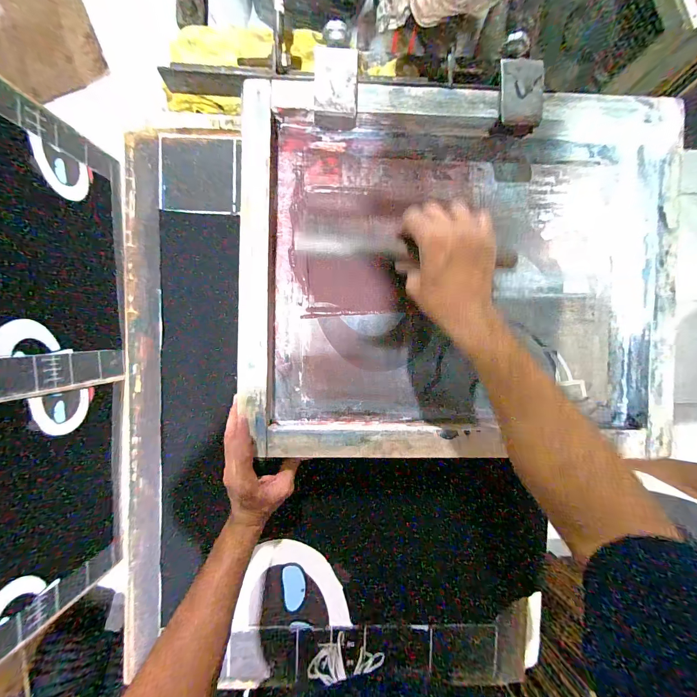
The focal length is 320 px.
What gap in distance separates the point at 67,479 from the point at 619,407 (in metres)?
1.500

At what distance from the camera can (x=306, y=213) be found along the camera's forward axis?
16.77 inches

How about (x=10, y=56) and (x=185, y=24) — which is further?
(x=10, y=56)

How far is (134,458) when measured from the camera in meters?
0.446

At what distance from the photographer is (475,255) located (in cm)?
30.9

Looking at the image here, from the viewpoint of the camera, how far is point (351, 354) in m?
0.436

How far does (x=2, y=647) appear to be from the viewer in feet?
2.754

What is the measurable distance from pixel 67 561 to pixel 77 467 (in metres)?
0.300

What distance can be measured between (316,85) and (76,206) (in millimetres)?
1018

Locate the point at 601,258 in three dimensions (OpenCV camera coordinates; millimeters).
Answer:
(351, -125, 446)

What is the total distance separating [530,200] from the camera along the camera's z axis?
45.0 cm

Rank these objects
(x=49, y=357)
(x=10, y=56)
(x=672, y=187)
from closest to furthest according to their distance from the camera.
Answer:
(x=672, y=187) < (x=49, y=357) < (x=10, y=56)

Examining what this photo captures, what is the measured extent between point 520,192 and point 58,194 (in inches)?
48.33

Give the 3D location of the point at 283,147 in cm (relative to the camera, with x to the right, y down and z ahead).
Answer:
(-8.9, -27.0, 42.5)

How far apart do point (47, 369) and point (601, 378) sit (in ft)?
4.238

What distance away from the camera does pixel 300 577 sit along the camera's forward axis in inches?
18.40

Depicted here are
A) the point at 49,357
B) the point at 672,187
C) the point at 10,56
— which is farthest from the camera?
the point at 10,56

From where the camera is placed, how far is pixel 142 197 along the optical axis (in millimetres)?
429

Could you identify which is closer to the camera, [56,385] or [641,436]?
[641,436]

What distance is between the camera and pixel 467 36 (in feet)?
1.579

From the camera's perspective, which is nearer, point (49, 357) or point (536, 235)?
point (536, 235)

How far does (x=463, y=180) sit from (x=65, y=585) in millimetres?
1584

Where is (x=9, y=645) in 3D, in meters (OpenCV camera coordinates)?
(-0.939, 0.822, 0.857)
